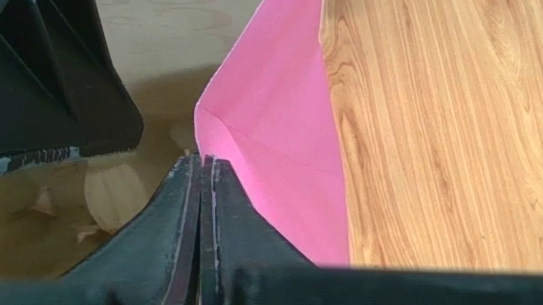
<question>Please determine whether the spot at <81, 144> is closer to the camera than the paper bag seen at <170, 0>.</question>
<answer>yes</answer>
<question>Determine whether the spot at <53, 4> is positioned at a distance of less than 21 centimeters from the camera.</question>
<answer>yes</answer>
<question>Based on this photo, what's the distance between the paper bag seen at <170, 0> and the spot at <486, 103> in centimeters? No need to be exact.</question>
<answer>45</answer>
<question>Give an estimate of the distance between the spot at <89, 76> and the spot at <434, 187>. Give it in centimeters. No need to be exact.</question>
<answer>43</answer>
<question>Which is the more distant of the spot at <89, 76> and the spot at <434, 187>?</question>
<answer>spot at <434, 187></answer>
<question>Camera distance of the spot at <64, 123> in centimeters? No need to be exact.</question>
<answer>16</answer>
